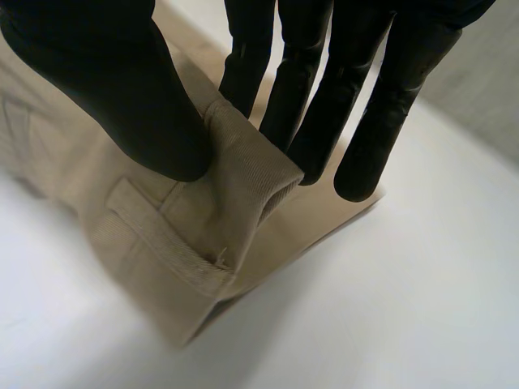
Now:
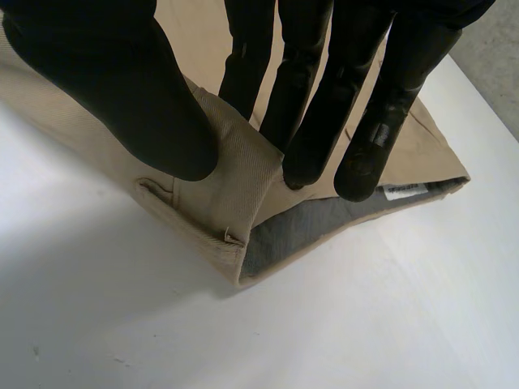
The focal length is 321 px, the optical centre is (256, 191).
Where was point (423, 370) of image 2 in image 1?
out of view
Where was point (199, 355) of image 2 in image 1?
out of view
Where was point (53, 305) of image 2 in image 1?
out of view
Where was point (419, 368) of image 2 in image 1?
out of view
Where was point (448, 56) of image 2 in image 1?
hidden
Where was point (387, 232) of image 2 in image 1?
[343, 270]
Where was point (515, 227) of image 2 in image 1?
[485, 221]
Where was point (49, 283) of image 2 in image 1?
out of view
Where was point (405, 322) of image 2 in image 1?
[380, 362]
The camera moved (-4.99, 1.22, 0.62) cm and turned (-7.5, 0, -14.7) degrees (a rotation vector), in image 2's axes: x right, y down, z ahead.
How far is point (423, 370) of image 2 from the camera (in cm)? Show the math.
Match in image 1: out of view, so can't triangulate
Depth by eye ≈ 21.5 cm
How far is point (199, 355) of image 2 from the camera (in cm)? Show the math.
Match in image 1: out of view, so can't triangulate
Depth by eye ≈ 14.8 cm
